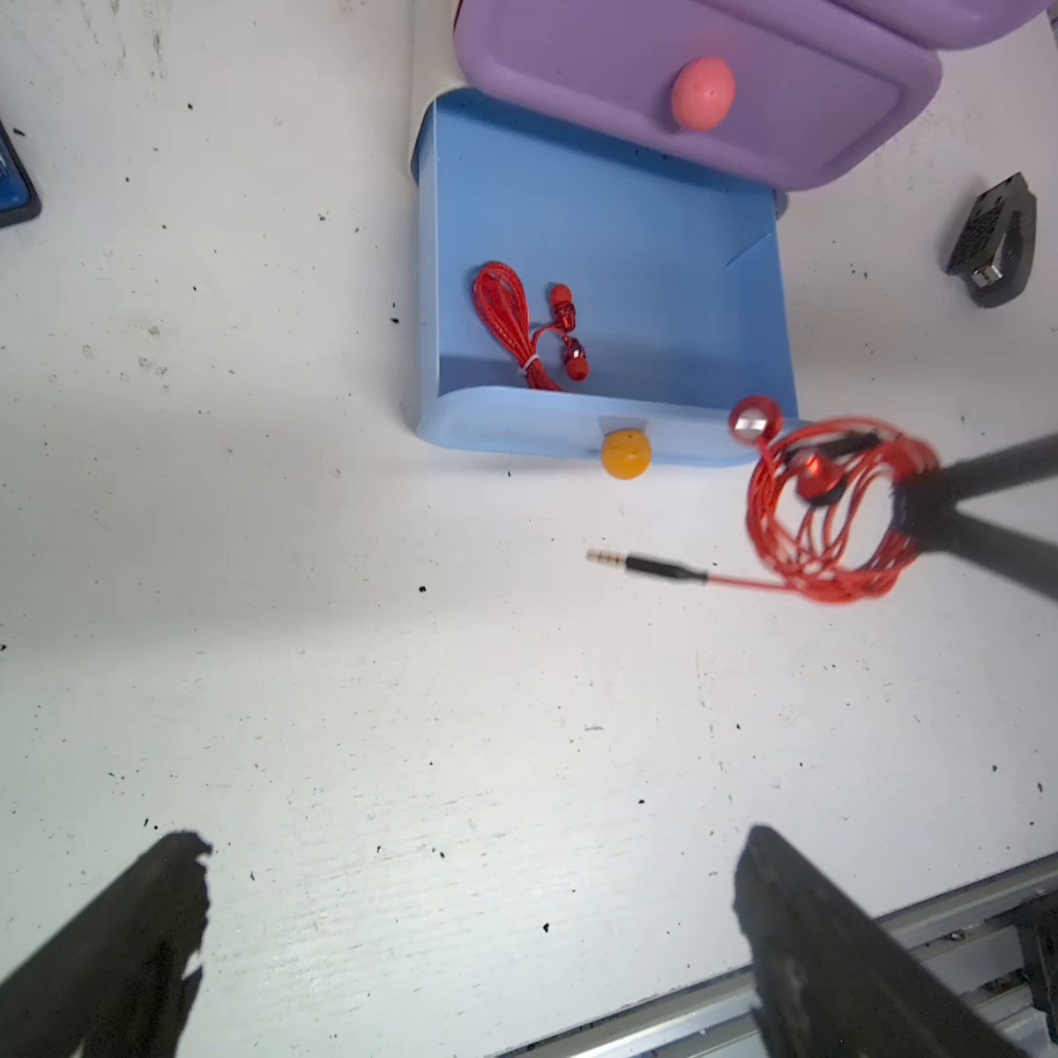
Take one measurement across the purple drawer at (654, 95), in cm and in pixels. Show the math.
Real span ≈ 18.1 cm
Opposite edges: (494, 95), (933, 95)
Span in pixels = 933 - 494 = 439 px
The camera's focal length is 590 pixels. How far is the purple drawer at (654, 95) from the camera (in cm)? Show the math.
Distance from the camera = focal length × real span / span in pixels = 590 × 18.1 / 439 = 24.3 cm
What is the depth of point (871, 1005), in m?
0.065
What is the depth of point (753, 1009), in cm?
29.5
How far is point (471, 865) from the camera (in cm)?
26.4
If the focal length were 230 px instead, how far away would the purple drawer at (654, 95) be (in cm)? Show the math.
Distance from the camera = focal length × real span / span in pixels = 230 × 18.1 / 439 = 9.5 cm
